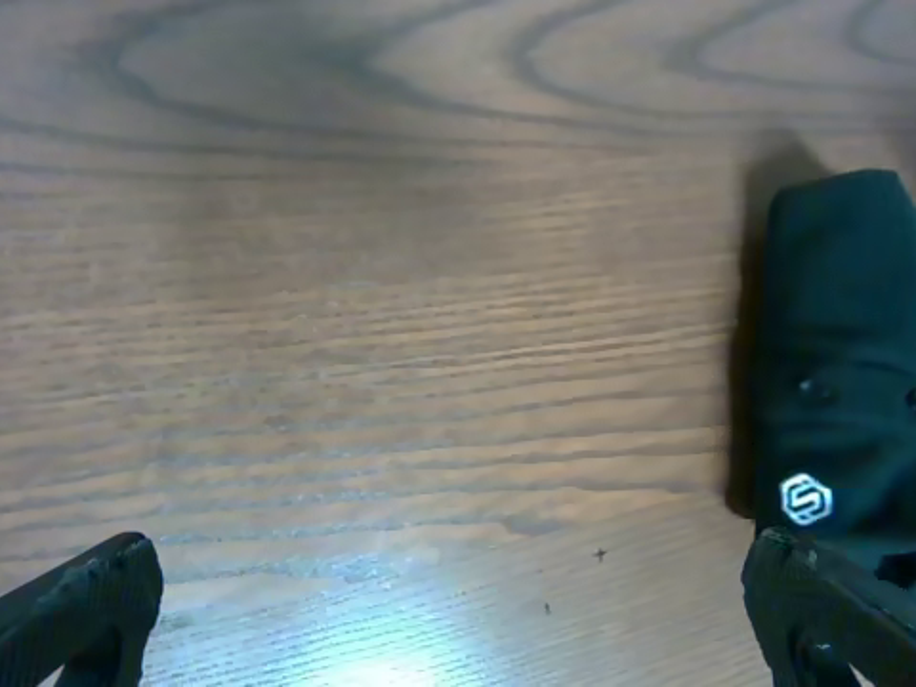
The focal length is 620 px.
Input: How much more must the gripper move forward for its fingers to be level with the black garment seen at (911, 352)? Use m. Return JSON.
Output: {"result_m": 0.193}
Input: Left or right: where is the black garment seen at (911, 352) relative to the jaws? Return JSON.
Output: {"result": "right"}
